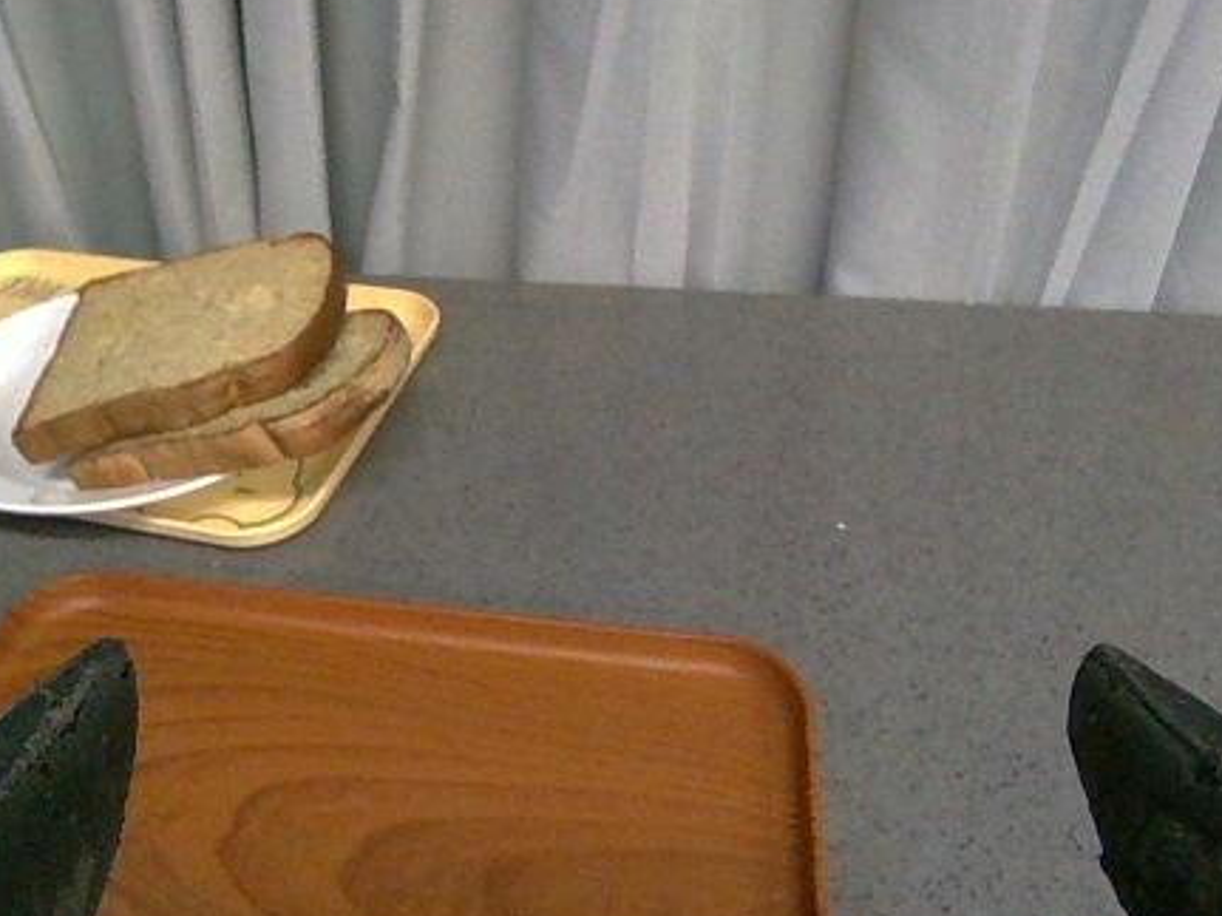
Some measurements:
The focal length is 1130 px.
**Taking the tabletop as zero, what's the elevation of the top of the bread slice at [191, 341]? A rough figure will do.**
around 98 millimetres

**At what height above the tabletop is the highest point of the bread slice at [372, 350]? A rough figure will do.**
around 68 millimetres

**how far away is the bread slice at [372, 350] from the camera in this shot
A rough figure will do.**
around 500 millimetres

